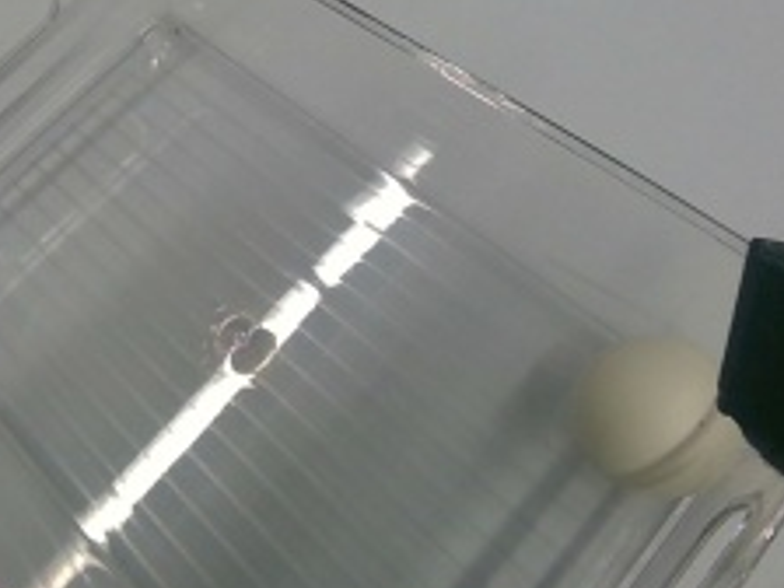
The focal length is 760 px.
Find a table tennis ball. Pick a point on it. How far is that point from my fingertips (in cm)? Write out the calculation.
Where the fingertips would meet: pixel (347, 263), depth ~ 11.4 cm
Table tennis ball: pixel (656, 435), depth ~ 18.0 cm
Forward = object depth - fingertip depth = 18.0 - 11.4 = 6.6 cm
Right of the fingertips ~ 7.9 cm
Down from the fingertips ~ 4.5 cm
Straight-line distance = sqrt(forward**2 + right**2 + down**2) = sqrt(6.6**2 + 7.9**2 + 4.5**2) = 11.2 cm
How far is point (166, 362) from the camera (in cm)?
25.7
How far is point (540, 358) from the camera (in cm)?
23.5
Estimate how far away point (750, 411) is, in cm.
8.6
